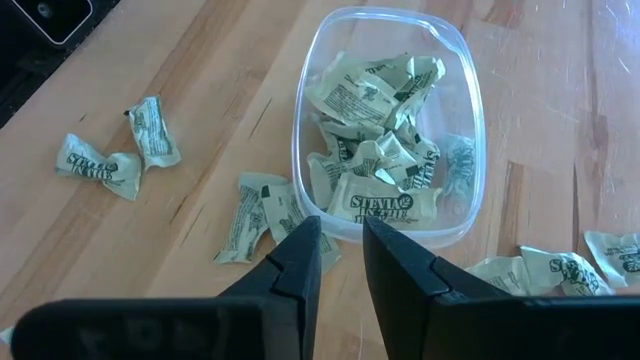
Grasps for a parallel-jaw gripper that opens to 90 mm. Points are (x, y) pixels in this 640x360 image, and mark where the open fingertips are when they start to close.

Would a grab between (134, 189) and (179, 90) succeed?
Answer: No

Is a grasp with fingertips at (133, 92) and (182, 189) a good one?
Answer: Yes

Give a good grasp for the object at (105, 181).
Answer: [[124, 105], [171, 191]]

